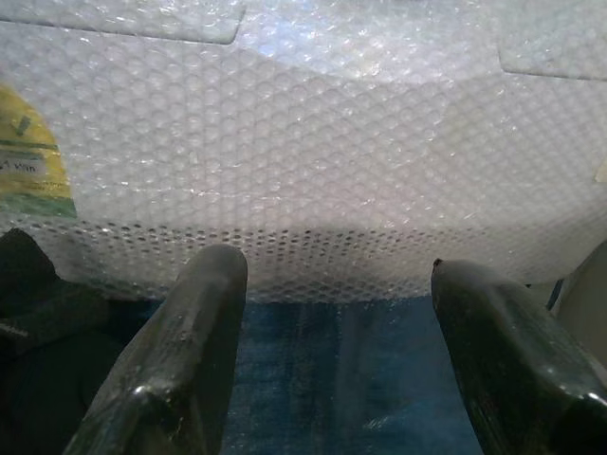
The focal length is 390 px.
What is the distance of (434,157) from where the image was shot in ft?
0.725

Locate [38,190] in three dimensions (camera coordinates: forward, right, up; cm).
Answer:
(20.0, -14.0, 1.7)

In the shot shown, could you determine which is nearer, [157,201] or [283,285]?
[157,201]

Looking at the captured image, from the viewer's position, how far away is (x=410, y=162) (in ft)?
0.717

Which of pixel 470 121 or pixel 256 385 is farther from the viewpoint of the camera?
pixel 256 385

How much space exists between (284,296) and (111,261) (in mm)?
113

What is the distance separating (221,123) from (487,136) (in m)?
0.149

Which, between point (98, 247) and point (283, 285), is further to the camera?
point (283, 285)

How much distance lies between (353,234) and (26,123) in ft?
0.593

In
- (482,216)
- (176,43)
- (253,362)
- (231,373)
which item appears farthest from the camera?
(253,362)

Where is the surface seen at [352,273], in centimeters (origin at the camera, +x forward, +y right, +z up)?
(26.6, 3.1, -3.5)

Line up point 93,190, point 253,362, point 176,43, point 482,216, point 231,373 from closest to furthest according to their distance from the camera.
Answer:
point 231,373 → point 176,43 → point 93,190 → point 482,216 → point 253,362

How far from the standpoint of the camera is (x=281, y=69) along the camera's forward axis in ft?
0.599

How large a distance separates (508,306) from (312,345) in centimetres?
25.9

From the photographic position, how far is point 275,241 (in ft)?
0.776

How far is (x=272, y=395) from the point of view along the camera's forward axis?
1.077 ft

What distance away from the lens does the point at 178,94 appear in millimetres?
180

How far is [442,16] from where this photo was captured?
0.604 ft

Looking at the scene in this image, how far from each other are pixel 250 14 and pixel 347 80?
5.4 centimetres

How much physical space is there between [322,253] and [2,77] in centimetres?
18.4

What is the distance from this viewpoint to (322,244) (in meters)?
0.244

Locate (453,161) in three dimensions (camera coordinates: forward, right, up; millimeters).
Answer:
(225, 85, 36)

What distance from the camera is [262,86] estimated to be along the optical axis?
185 mm
